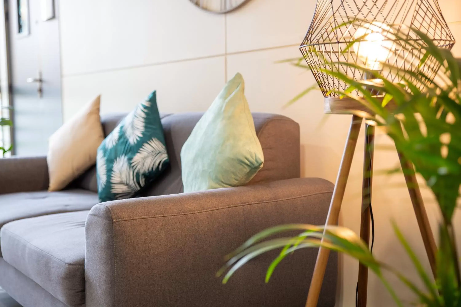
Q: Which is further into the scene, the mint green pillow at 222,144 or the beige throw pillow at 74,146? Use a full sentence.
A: Between the mint green pillow at 222,144 and the beige throw pillow at 74,146, the greater distance from the camera belongs to the beige throw pillow.
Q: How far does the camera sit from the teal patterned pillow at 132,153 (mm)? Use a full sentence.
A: From the lens, the teal patterned pillow at 132,153 is about 2910 millimeters away.
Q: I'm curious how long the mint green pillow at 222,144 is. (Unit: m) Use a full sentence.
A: The actual length of the mint green pillow at 222,144 is close to 0.402 meters.
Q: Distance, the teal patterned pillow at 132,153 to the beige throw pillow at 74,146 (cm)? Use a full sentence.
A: Measured point to point, the teal patterned pillow at 132,153 and the beige throw pillow at 74,146 are 56.0 centimeters apart.
